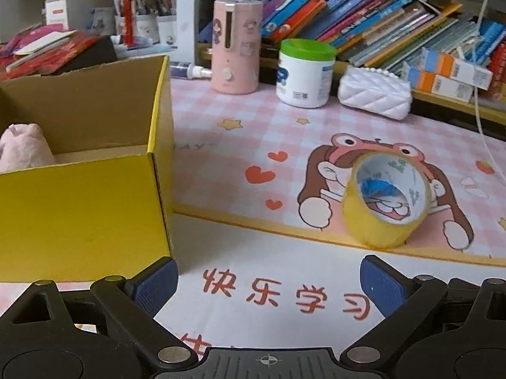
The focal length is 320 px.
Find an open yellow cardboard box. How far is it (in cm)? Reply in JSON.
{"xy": [48, 213], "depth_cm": 17.4}
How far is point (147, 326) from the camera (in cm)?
6.9
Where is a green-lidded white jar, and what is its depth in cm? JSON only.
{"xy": [306, 73], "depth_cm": 47.9}
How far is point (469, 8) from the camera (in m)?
0.527
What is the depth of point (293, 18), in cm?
59.2
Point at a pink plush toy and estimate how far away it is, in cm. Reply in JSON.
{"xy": [23, 149], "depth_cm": 21.4}
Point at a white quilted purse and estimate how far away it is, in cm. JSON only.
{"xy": [375, 93], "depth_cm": 49.2}
